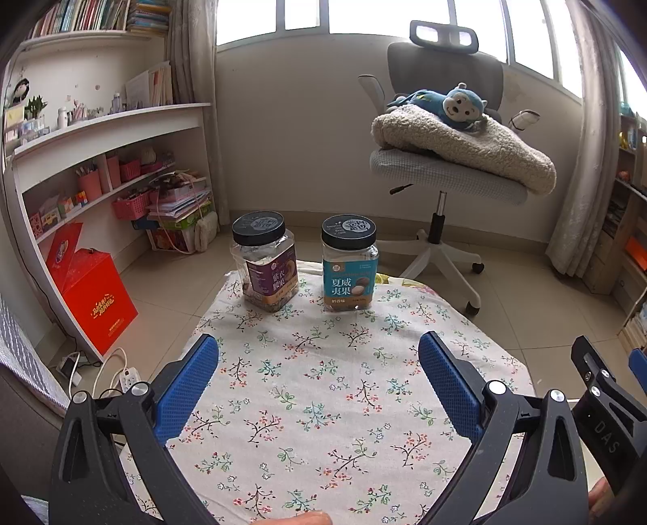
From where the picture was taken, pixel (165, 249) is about 121.7 cm away.
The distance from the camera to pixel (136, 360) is 63.2 cm.
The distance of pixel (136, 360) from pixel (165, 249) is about 75.9 cm.
